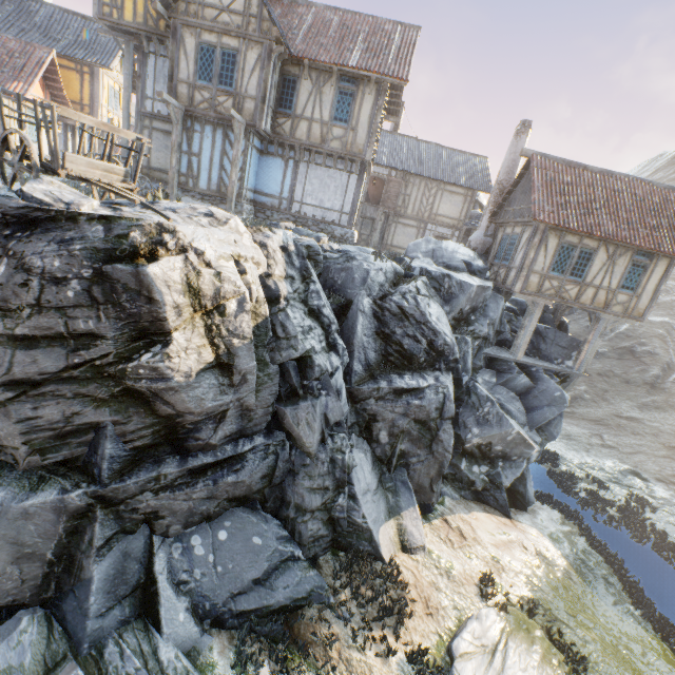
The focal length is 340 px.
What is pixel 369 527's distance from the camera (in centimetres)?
898

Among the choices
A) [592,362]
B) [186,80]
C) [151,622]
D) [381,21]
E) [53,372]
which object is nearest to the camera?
[53,372]

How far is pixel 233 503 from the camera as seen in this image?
7641mm

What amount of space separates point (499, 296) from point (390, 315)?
8.42 m

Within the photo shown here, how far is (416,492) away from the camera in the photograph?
448 inches

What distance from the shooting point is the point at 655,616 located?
12.0 meters

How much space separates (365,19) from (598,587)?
24794 mm

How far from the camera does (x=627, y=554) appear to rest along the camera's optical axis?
49.6ft

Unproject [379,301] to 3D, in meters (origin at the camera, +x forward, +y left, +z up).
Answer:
(10.88, -1.34, 1.17)

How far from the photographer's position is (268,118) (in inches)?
559

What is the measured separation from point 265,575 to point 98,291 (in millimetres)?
6696

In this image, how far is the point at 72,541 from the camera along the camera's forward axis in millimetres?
5902

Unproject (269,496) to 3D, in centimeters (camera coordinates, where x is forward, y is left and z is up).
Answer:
(812, 164, -382)

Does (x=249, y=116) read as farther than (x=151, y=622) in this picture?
Yes

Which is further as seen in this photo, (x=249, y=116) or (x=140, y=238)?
(x=249, y=116)

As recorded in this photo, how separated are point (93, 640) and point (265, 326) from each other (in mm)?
6236

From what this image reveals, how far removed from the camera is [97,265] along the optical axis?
200 inches

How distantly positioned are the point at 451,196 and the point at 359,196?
12448mm

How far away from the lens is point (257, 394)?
7535 mm

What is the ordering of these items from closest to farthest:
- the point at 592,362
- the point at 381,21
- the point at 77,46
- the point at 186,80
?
the point at 186,80
the point at 381,21
the point at 77,46
the point at 592,362

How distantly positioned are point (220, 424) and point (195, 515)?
204 centimetres

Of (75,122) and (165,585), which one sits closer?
(165,585)

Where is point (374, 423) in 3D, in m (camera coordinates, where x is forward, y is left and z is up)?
(10.30, -1.14, -2.62)
